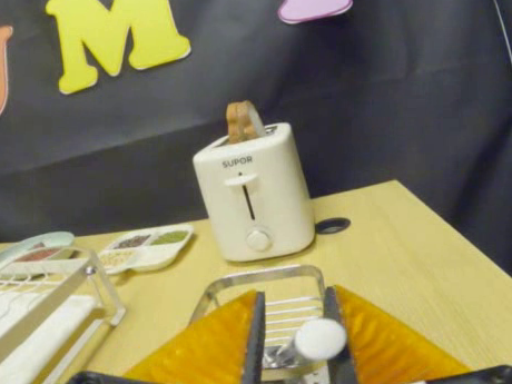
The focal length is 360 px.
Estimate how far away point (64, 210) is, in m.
0.76
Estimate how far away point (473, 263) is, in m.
0.29
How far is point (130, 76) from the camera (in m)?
0.74
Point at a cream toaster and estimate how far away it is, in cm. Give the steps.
Position in the image: (254, 193)
Endpoints: (205, 204), (304, 177)
Size in pixels = √((304 − 205)² + (204 − 177)²) = 103 px
Actual size ≈ 12.3 cm
Depth = focal length × actual size ÷ size in pixels = 360 × 12.3 ÷ 103 = 43.0 cm
